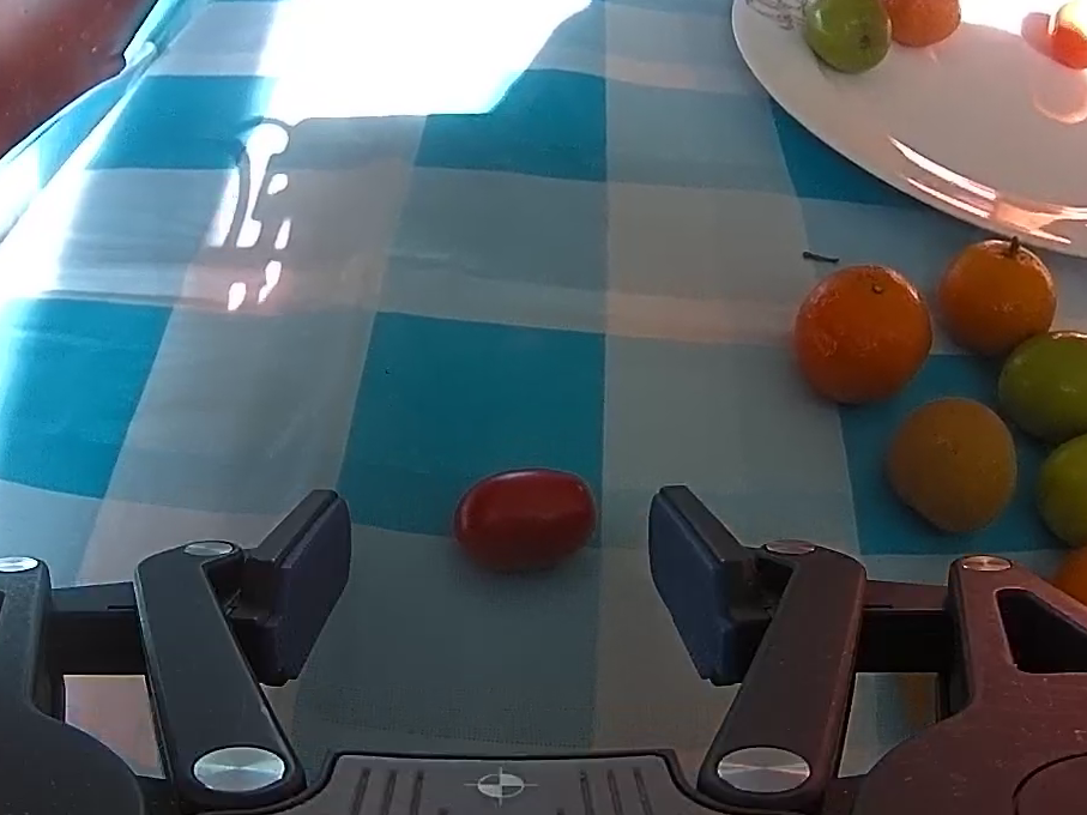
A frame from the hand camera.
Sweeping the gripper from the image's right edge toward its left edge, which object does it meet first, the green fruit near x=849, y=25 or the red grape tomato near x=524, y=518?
the green fruit
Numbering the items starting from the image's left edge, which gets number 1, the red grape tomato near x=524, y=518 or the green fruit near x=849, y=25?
the red grape tomato
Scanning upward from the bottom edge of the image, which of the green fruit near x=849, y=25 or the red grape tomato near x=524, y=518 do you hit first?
the red grape tomato
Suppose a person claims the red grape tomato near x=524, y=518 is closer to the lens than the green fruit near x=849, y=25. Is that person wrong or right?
right
